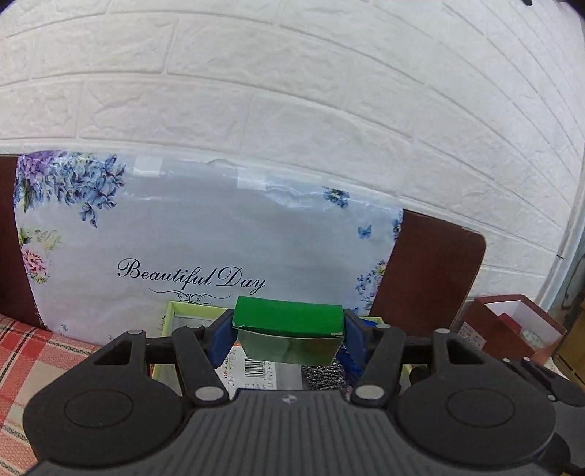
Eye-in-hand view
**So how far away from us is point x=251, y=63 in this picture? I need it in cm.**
Roughly 22.7 cm.

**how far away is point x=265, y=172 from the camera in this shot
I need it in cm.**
Roughly 27.1 cm.

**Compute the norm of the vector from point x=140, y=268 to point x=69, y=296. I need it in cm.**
Roughly 12.2 cm.

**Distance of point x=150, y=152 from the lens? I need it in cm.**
Roughly 24.0 cm.

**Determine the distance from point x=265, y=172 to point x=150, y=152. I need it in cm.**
Roughly 12.3 cm.

